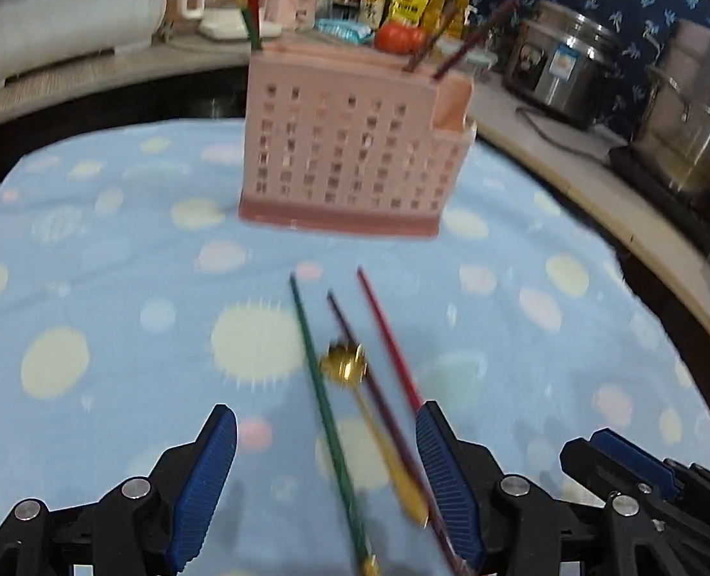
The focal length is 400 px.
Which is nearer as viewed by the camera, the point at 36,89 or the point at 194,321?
the point at 194,321

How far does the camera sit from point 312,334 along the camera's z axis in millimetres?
260

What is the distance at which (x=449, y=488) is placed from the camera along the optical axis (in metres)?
0.083

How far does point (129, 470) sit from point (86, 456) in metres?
0.027

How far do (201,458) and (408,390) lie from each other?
0.562 ft

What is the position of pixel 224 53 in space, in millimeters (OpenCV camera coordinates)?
(-197, -375, 522)

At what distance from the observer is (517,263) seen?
0.369 m

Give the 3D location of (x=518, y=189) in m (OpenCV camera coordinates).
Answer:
(0.226, -0.137, 0.503)

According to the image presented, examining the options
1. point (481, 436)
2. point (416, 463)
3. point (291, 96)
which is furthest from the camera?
point (291, 96)

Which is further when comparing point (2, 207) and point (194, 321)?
point (2, 207)

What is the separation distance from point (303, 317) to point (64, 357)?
0.539 feet

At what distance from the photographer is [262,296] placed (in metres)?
0.273

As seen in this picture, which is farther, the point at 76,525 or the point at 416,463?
the point at 416,463

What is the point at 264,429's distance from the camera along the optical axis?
0.672ft

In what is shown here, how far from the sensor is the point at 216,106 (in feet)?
2.274

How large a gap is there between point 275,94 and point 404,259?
0.559 feet

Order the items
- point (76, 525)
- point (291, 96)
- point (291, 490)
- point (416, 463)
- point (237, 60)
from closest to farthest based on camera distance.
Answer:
point (76, 525) < point (291, 490) < point (416, 463) < point (291, 96) < point (237, 60)

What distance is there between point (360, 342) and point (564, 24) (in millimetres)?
832

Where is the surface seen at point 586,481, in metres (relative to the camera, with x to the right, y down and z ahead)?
(0.107, 0.085, 0.142)

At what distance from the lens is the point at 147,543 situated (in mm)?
58

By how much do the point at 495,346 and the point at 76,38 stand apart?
2.293 ft

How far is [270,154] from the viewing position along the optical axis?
0.290 meters

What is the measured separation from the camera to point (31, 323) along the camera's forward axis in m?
0.207
